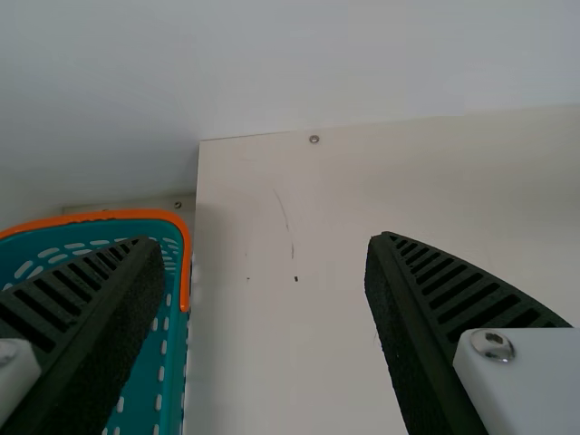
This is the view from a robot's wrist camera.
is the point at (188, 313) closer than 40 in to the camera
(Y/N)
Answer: Y
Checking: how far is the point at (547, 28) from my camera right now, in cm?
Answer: I'd say 40.9 cm.
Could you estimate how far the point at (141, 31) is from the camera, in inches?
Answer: It's about 15.1 in away.
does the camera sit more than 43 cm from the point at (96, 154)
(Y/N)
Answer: Y
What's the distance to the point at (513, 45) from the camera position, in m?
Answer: It's roughly 0.427 m from the lens.
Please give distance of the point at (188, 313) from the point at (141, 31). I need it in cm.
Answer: ~31.9 cm
